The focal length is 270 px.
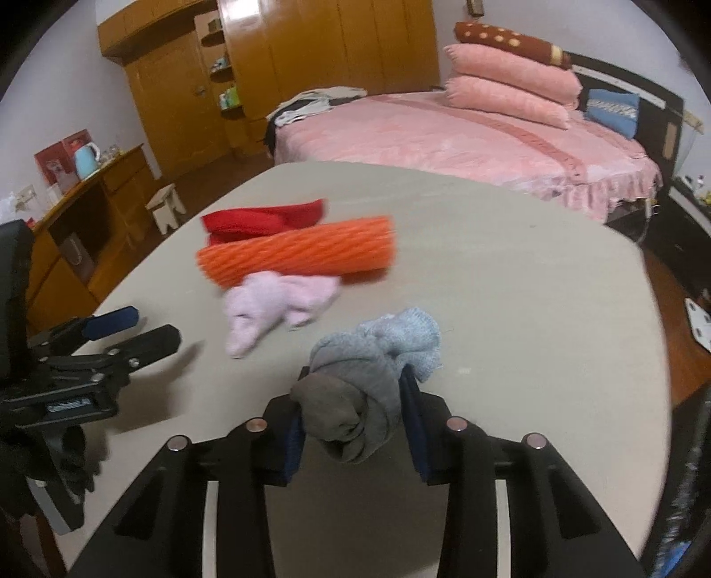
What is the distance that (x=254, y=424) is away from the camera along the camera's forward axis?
73 millimetres

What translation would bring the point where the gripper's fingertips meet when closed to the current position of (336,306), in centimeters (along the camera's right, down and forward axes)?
(-1.4, -3.5, 5.5)

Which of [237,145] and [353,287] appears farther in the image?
[237,145]

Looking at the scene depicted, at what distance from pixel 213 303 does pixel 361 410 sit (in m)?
0.171

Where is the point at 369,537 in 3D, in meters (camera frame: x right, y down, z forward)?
(0.006, 0.105, 0.089)

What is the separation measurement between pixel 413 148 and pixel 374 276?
467mm

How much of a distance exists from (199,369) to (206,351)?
0.048 feet

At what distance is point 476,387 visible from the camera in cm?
13.2

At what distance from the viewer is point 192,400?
0.482 ft

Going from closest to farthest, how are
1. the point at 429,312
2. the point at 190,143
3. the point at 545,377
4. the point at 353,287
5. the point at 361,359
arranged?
the point at 361,359
the point at 545,377
the point at 429,312
the point at 353,287
the point at 190,143

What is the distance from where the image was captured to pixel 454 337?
0.510ft

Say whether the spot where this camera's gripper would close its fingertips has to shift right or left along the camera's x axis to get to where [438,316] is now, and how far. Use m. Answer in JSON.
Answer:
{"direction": "right", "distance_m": 0.051}

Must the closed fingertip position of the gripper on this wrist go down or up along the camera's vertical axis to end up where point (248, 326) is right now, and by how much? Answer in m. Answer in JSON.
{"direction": "up", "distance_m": 0.023}

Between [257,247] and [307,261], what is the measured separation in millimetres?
33

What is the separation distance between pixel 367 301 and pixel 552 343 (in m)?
0.128

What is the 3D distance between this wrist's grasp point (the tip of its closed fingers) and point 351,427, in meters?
0.044

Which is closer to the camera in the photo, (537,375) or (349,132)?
(537,375)

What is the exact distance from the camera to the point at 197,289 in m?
0.221

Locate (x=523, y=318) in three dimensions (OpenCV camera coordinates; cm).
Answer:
(11.0, 1.0, 15.6)

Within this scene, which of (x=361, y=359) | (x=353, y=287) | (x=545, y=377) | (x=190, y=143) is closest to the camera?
(x=361, y=359)

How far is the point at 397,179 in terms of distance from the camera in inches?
12.17

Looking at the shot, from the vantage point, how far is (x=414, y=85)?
2416 mm

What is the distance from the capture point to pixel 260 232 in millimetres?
176

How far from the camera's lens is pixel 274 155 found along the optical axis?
1.568 metres

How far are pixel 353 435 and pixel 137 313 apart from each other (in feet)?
0.708

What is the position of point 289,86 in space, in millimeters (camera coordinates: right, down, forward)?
(-671, -2221, 2083)

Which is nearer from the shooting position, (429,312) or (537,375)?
(537,375)
